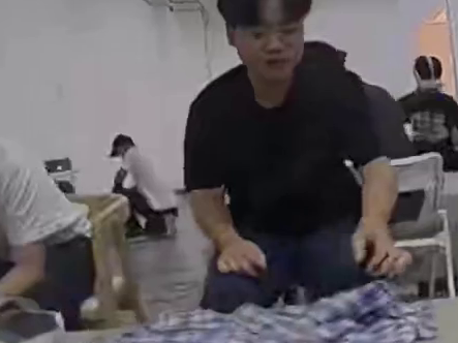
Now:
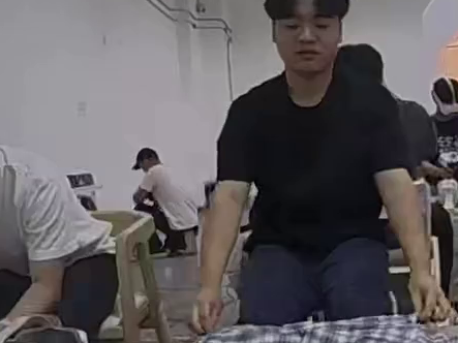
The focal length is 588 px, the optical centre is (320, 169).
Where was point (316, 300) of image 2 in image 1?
[289, 281]
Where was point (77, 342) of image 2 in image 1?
[52, 324]
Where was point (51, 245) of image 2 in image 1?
[30, 228]
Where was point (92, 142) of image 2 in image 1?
[70, 124]
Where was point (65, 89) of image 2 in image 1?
[41, 75]
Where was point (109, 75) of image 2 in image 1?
[85, 60]
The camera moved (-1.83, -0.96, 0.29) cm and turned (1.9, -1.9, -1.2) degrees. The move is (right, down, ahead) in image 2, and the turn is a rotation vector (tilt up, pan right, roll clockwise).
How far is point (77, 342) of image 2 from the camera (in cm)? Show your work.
In image 1: (52, 324)
Lens distortion: too large to triangulate
Depth by eye ~ 102.1 cm
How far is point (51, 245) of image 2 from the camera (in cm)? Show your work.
In image 1: (30, 228)
Lens distortion: too large to triangulate
Depth by eye ~ 133.9 cm
